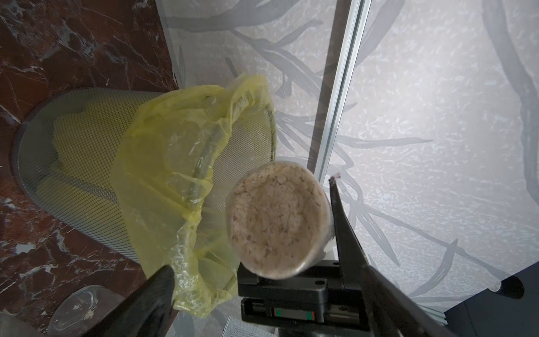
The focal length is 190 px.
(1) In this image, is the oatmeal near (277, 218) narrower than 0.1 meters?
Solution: yes
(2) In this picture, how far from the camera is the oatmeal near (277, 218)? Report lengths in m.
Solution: approx. 0.107 meters
